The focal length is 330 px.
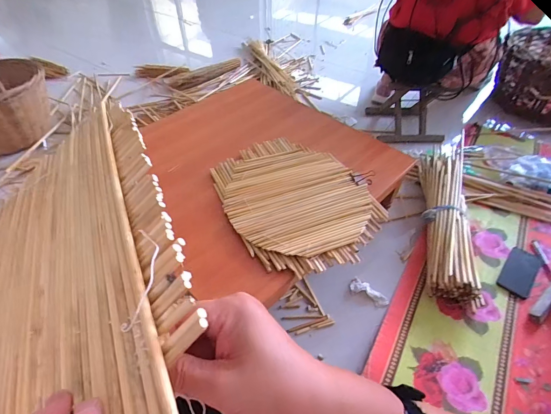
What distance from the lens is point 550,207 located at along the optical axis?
39.19 inches

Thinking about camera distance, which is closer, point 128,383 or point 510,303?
point 128,383

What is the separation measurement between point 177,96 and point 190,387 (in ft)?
5.100

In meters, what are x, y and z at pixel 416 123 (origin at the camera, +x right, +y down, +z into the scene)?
(0.559, -0.331, 1.315)

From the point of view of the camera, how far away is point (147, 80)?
1688mm

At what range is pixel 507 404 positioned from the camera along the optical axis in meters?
0.710

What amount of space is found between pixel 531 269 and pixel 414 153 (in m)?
0.550

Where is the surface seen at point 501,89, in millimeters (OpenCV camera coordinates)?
(958, -496, 1408)

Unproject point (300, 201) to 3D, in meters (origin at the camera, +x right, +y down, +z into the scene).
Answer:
(0.060, -0.014, 0.802)

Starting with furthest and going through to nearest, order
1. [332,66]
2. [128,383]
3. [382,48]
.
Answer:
[332,66], [382,48], [128,383]

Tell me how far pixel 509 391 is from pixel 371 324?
0.313 meters

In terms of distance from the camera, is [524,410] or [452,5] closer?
[524,410]

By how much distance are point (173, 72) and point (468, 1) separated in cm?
131.1

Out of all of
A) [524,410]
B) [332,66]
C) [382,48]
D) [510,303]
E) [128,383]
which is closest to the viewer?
[128,383]

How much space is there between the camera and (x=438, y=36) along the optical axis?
38.50 inches

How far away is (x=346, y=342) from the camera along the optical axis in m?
0.810

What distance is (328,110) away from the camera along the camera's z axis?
4.853 ft

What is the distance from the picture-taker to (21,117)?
4.046 feet

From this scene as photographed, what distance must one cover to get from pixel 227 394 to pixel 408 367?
688mm

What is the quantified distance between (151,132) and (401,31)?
0.855 m

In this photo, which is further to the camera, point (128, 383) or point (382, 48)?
point (382, 48)

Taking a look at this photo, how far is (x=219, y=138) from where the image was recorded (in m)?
1.008

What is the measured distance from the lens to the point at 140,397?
0.167 meters
